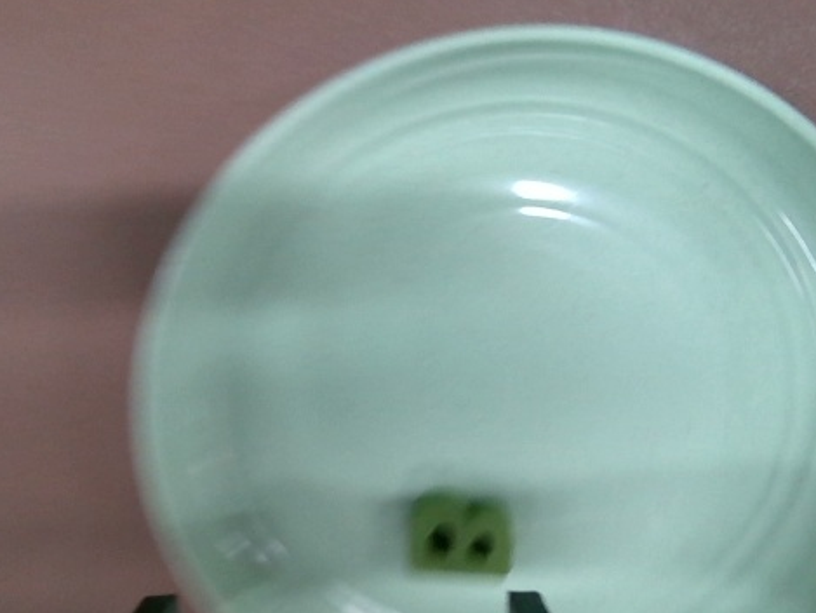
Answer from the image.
**If I poke the mint plate located at column 609, row 296 on its right side, will it slide toward the centre of the photo?**
yes

**After a vertical flip of this frame, where would the mint plate located at column 609, row 296 appear: left or right?**
right

